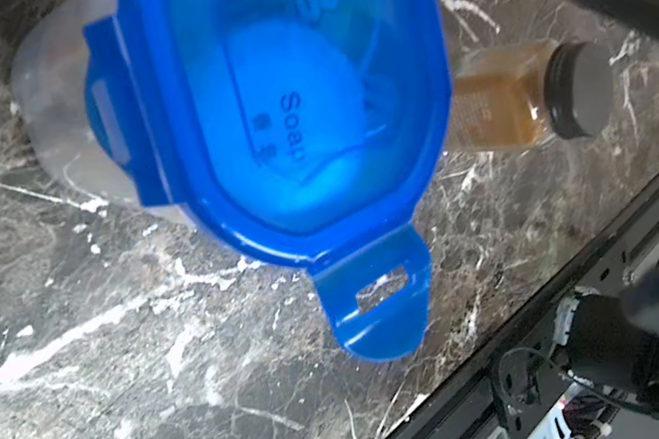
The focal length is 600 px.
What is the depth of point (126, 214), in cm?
25.2
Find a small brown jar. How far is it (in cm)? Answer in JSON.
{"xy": [526, 100], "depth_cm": 28.9}
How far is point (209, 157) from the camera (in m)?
0.114
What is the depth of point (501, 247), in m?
0.425
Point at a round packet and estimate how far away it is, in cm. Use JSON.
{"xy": [277, 109], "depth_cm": 12.4}
